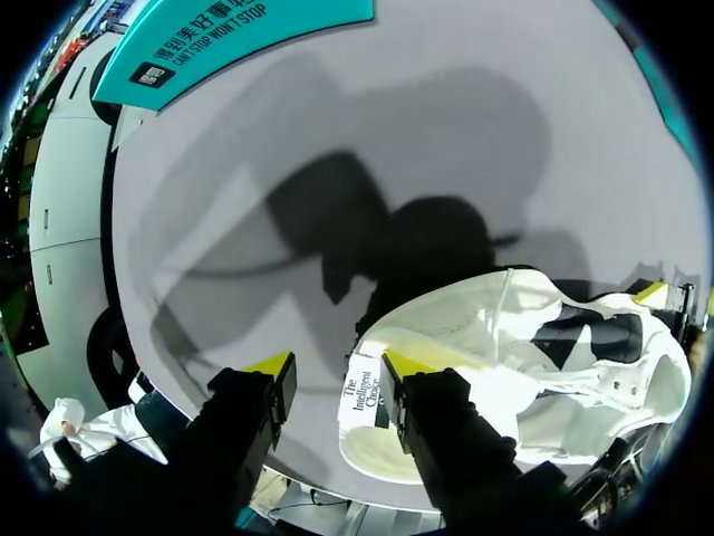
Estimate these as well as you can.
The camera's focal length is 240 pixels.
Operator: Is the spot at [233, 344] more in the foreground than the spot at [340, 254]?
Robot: No
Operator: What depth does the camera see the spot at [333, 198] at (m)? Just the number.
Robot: 0.168
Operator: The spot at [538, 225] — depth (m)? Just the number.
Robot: 0.124
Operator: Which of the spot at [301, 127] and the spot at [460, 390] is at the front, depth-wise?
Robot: spot at [460, 390]
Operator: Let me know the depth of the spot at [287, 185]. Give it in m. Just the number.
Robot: 0.178
